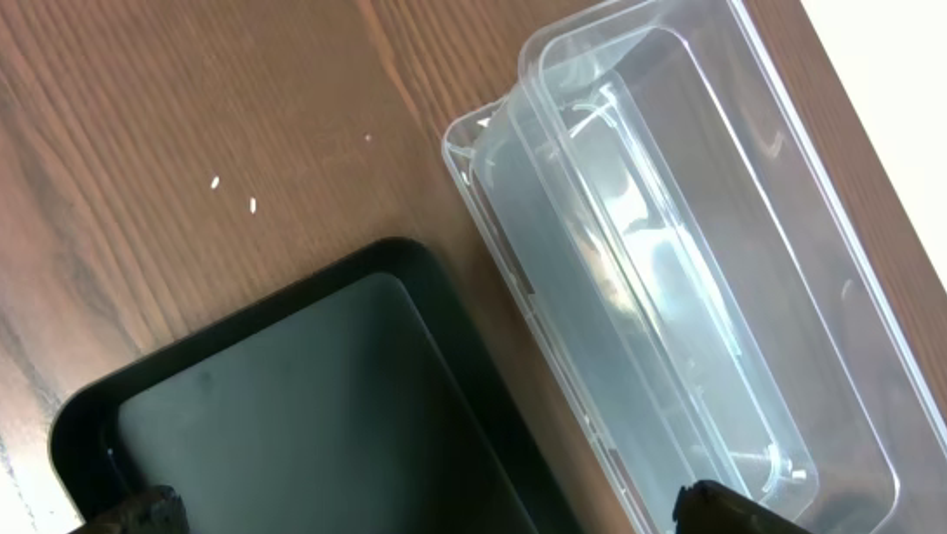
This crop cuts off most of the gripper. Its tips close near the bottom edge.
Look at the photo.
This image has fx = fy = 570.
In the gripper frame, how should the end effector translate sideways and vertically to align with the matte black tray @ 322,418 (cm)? It's 5.4cm left and 10.5cm down in the gripper's frame.
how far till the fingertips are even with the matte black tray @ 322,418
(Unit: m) I'd say 0.168m.
